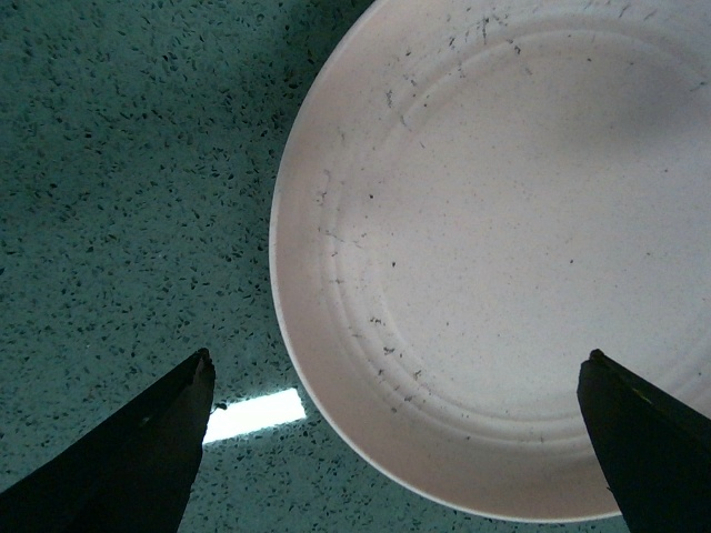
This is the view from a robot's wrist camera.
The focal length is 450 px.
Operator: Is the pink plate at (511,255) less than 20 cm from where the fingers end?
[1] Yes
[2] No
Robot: [1] Yes
